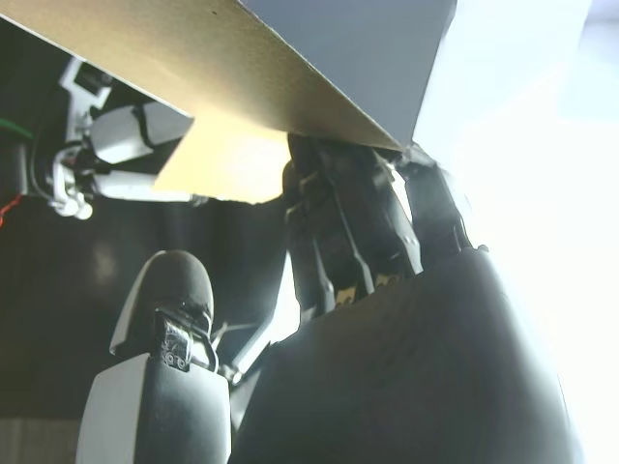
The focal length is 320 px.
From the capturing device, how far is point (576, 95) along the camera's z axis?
0.289m

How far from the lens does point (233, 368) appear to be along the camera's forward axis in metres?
0.506
